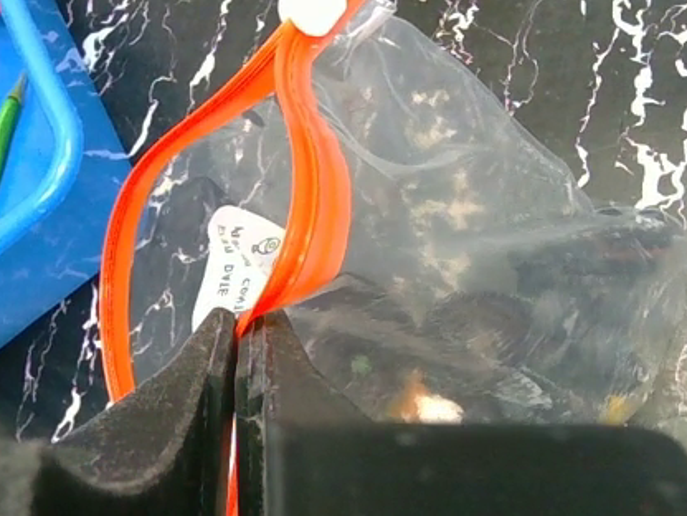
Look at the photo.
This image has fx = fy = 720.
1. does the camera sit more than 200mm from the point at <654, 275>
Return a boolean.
true
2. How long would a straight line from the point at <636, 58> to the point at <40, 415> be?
~450mm
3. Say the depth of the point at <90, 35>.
Roughly 590mm from the viewpoint.
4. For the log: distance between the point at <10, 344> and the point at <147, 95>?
Estimated: 219mm.
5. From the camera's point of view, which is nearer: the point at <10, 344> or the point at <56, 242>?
The point at <56, 242> sits closer.
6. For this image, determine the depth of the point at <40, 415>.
The depth is 498mm.
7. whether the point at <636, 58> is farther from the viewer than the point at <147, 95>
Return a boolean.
false
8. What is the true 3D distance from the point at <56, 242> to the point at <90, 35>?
Close to 240mm.
